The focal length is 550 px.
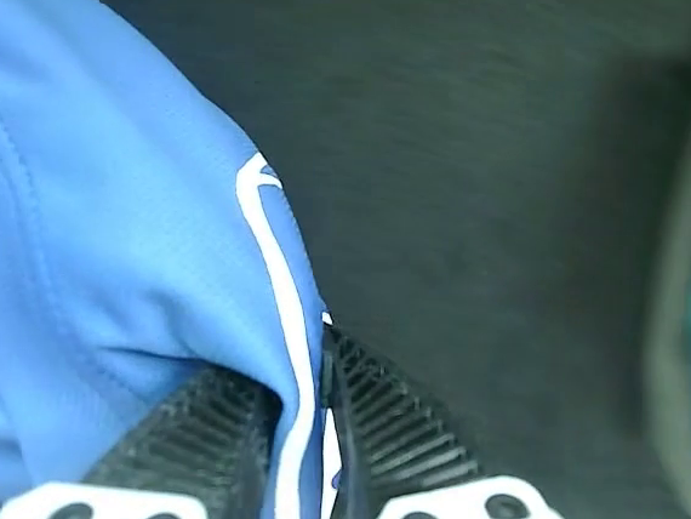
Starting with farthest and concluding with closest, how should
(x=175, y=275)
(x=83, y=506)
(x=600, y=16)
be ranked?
(x=600, y=16), (x=175, y=275), (x=83, y=506)

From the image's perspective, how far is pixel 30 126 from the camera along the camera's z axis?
0.110m

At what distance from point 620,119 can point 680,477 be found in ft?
0.345

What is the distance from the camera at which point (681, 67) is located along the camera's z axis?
0.167 m

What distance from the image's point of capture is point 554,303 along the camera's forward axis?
176mm

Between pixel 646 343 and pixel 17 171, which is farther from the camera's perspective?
pixel 646 343

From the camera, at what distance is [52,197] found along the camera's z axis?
0.111 meters

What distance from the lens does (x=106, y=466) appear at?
8.4 centimetres

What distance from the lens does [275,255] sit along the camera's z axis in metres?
0.115

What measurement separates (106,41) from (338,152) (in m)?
0.078

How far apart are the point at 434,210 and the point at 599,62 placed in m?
0.065

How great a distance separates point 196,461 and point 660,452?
0.475ft

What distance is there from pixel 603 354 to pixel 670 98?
8.0 cm

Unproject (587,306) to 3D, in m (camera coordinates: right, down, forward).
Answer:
(0.075, 0.015, 0.176)

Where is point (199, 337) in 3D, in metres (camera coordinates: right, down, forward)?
(-0.029, 0.016, 0.110)

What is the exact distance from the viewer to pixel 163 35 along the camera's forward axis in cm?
17.0

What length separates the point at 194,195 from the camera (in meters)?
0.112

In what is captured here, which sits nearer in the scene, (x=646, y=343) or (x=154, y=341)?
(x=154, y=341)

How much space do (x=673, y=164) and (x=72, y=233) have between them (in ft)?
0.549

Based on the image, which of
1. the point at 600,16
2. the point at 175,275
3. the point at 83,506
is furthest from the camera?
the point at 600,16

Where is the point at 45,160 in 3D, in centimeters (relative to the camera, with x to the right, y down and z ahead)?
(-6.1, -2.0, 11.1)

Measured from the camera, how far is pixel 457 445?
0.301ft

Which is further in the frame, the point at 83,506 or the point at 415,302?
the point at 415,302
